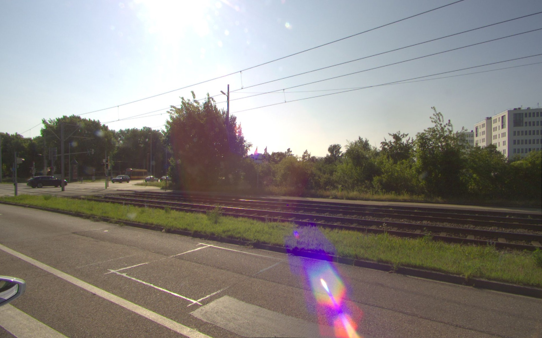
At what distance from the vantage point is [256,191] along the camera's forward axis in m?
25.9

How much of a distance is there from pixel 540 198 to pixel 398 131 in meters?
24.7

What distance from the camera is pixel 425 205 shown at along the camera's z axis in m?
15.6

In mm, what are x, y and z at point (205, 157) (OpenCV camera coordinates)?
(-7298, -1772, 30557)

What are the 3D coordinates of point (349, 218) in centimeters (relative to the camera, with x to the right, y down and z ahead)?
(308, 168, 1094)

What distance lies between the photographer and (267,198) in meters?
20.2

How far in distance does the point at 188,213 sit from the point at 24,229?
16.1ft

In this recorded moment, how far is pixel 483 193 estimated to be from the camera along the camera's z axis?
54.9 ft

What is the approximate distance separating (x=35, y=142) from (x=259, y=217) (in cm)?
9655

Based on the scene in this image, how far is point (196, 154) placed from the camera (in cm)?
3192

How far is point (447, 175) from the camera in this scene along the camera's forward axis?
703 inches

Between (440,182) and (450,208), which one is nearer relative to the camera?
(450,208)

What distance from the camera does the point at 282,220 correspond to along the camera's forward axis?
10023 mm

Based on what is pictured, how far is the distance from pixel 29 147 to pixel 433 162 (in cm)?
9773

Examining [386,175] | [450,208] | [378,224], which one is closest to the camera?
[378,224]

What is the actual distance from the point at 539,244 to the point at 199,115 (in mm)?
28512

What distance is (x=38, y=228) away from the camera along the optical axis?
790cm

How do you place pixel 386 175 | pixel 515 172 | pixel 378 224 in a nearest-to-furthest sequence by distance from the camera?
pixel 378 224 < pixel 515 172 < pixel 386 175

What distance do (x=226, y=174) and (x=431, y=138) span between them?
783 inches

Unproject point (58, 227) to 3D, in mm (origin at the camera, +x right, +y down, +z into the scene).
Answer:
(-6324, 1517, 8221)

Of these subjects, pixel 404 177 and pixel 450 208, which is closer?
pixel 450 208

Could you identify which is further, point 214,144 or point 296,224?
point 214,144

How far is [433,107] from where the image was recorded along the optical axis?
17749 millimetres
